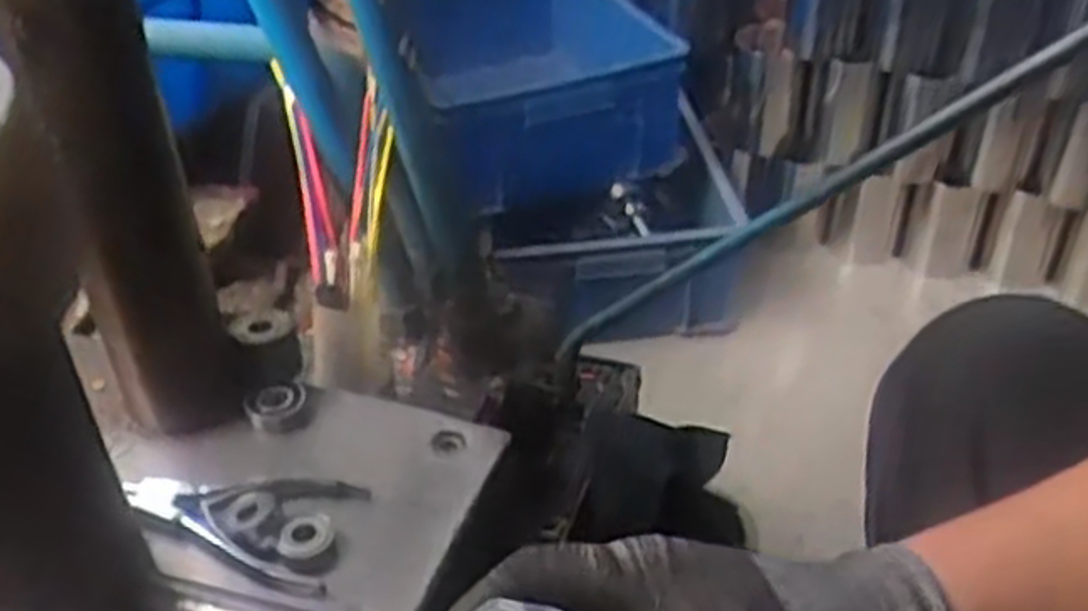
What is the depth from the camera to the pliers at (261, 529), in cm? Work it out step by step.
Opposite edges: (125, 497), (370, 497)
True span across the view ≈ 12.4 cm
Span in pixels = 370 − 125 = 245 px
Focal length ≈ 1150 px
Distance from the camera = focal length × true span ÷ span in pixels = 1150 × 12.4 ÷ 245 = 58.2 cm
